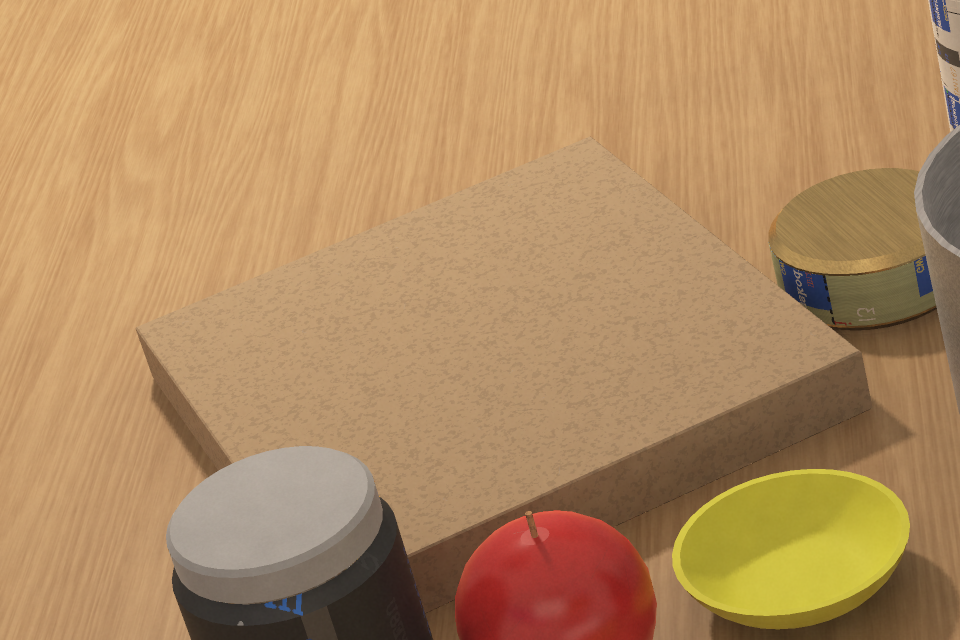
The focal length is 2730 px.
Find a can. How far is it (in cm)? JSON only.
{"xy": [855, 250], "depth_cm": 115.3}
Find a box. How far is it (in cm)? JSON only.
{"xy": [513, 358], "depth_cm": 115.6}
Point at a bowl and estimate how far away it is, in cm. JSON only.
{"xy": [792, 547], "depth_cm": 104.0}
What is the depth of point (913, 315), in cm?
115.6
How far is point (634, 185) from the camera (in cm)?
126.1
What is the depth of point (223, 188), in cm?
142.6
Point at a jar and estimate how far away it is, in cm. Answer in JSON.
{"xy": [293, 553], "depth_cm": 92.0}
